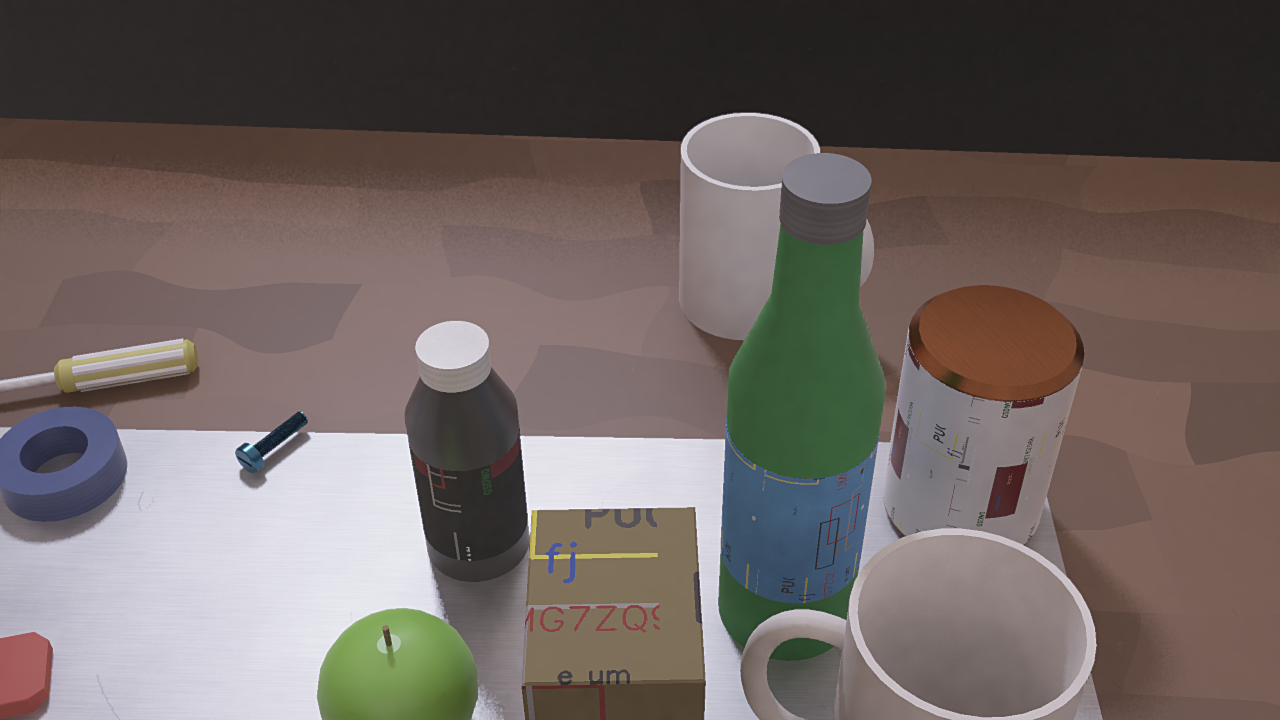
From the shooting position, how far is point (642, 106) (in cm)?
109.8

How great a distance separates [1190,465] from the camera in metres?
0.684

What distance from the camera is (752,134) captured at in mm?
749

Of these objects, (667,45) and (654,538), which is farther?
(667,45)

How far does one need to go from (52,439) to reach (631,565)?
358mm

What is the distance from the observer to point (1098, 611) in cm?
61.8

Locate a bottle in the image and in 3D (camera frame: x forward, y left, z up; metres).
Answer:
(466, 456), at (0.578, 0.073, -0.040)

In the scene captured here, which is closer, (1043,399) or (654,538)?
(654,538)

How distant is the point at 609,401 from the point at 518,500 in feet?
0.391

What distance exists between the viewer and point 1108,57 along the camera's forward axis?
1.039m

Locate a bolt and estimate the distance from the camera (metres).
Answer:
(268, 443), 0.686 metres

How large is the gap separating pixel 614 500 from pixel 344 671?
0.585 ft

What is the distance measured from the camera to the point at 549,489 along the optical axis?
67.5 centimetres

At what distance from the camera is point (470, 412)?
1.875ft

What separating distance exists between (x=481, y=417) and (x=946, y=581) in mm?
198

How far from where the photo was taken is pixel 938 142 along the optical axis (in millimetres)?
1099

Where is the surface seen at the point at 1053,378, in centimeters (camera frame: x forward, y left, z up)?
(57.0, -17.0, -0.8)

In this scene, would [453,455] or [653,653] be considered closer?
[653,653]

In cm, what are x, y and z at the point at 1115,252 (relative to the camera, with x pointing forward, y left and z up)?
(81.3, -27.9, 6.3)
